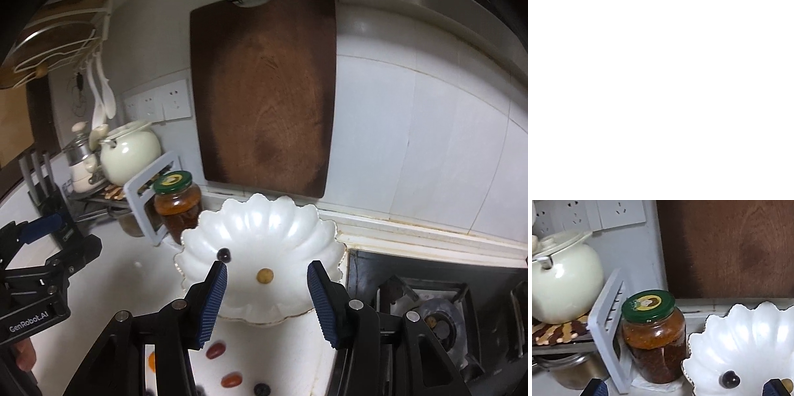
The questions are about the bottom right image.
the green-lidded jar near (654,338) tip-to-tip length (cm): 16.1
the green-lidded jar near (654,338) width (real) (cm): 9.7
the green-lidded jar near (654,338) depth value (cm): 34.8
